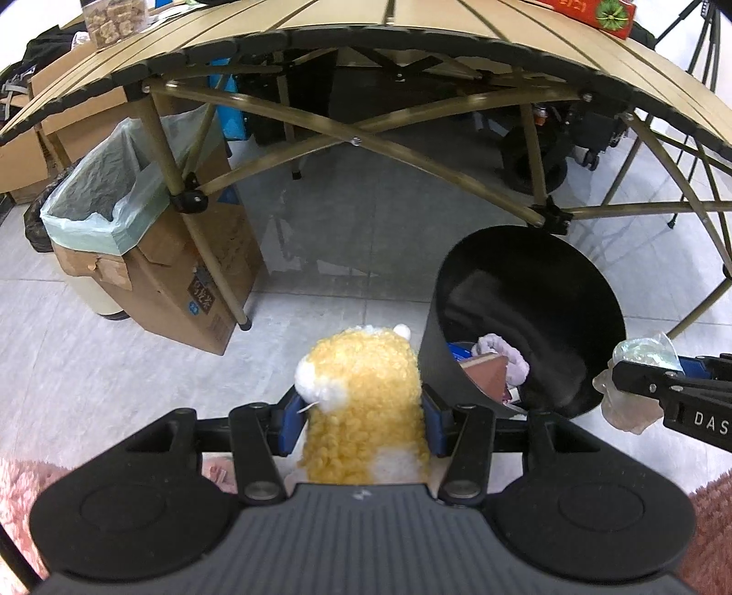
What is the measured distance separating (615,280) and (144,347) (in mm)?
1049

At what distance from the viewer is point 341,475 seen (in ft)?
0.348

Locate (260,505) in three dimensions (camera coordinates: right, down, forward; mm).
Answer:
(-20, 38, 55)

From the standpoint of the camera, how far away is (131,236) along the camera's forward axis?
0.298 metres

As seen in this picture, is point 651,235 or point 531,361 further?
point 651,235

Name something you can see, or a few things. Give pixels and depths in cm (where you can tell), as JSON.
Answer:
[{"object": "black round bin", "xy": [567, 284], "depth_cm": 36.1}, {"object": "folding table", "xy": [366, 27], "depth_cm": 12.1}, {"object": "green bag", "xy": [114, 196]}, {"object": "lilac cloth", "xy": [512, 354]}, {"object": "brown packet", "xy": [487, 375], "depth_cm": 41.5}]

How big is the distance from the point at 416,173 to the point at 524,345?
541 mm

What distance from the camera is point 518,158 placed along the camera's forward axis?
2.332 feet

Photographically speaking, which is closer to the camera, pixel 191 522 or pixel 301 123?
pixel 191 522

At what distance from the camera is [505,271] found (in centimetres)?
39.4

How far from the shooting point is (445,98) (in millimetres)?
1019

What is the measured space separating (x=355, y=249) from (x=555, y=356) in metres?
0.437

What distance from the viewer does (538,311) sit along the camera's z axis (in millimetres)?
417

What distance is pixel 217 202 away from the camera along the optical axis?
0.454 meters

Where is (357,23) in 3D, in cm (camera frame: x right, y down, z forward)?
(-0.3, -13.8, 12.5)

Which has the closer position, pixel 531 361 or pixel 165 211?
pixel 165 211

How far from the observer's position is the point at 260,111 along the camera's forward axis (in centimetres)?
23.3

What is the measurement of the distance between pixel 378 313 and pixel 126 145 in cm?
54.5
